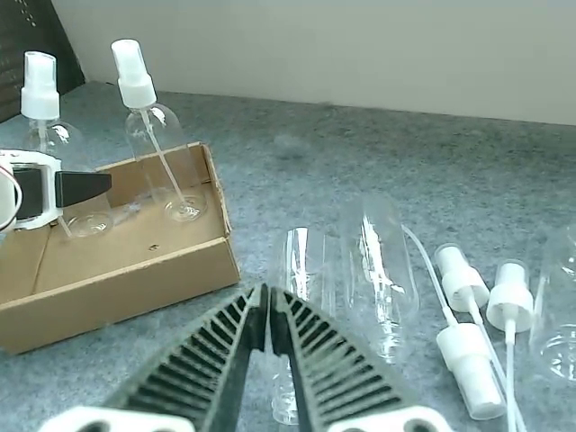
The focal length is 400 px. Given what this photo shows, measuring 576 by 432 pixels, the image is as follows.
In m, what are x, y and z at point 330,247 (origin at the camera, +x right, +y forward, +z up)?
(0.024, 0.296, -0.022)

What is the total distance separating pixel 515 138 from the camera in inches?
14.90

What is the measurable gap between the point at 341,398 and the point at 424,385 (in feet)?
0.475

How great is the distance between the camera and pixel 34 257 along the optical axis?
31.9 cm

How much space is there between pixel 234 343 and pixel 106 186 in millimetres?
244

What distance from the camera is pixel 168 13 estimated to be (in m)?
0.520

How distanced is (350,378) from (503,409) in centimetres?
13.8

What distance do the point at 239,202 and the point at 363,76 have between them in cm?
21.0

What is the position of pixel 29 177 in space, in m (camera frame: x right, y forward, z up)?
(-0.163, 0.247, 0.023)

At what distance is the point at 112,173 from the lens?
0.355 metres

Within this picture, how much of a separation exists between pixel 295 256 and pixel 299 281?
0.019 meters

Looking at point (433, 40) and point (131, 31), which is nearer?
point (433, 40)

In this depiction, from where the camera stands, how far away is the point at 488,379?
0.192m

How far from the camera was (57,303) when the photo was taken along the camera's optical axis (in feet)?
0.792

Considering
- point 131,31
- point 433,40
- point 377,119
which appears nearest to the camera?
point 433,40

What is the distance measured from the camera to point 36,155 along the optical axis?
253 millimetres

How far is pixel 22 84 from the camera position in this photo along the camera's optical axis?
23.90 inches

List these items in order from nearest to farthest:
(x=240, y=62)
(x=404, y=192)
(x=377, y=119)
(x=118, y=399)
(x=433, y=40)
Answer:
(x=118, y=399)
(x=404, y=192)
(x=433, y=40)
(x=377, y=119)
(x=240, y=62)

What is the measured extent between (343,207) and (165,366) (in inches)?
10.02

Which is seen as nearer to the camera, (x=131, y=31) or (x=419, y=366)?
(x=419, y=366)

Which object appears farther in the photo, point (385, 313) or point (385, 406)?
point (385, 313)

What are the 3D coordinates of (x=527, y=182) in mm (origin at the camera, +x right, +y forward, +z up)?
(184, 327, 27)

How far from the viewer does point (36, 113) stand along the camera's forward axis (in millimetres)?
275
